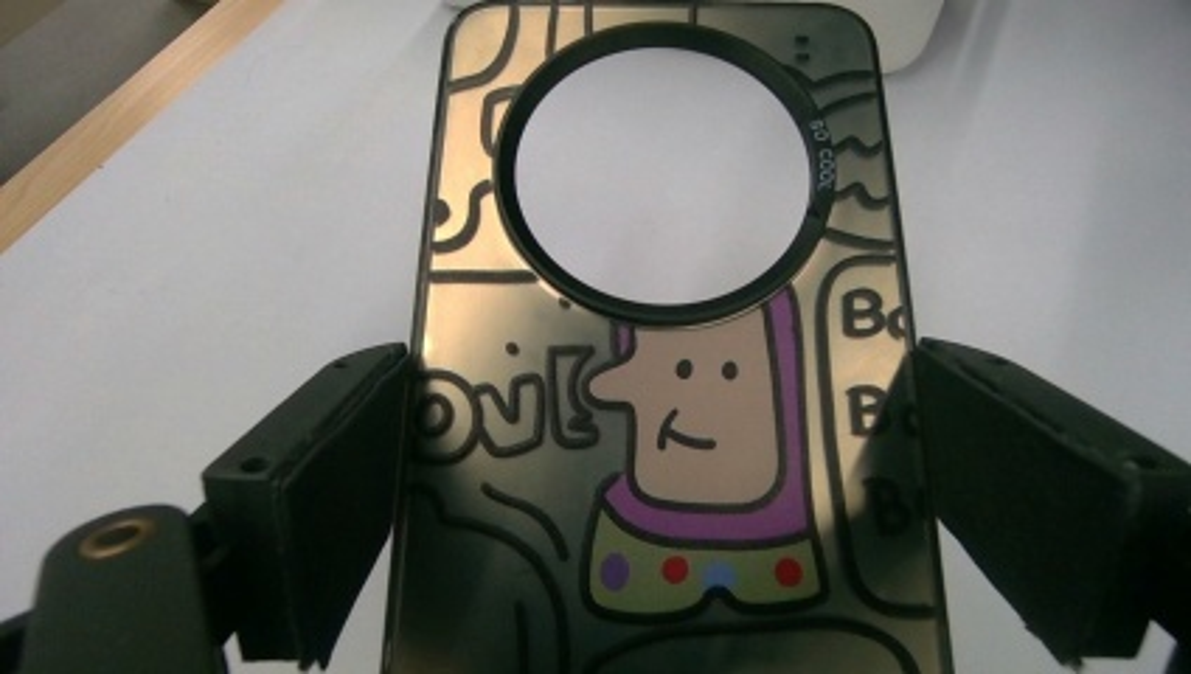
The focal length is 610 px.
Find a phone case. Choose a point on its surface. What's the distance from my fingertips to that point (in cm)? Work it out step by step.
Where the fingertips would meet: pixel (651, 372), depth ≈ 11.2 cm
Phone case: pixel (667, 520), depth ≈ 7.7 cm
Ahead = object depth - fingertip depth = 7.7 - 11.2 = -3.5 cm
Right of the fingertips ≈ -0.1 cm
Down from the fingertips ≈ 1.7 cm
Straight-line distance = √(ahead² + right² + down²) = √((-3.5)² + (-0.1)² + 1.7²) = 3.9 cm
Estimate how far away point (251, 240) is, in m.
0.279
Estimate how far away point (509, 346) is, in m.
0.084
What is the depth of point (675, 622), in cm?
7.4
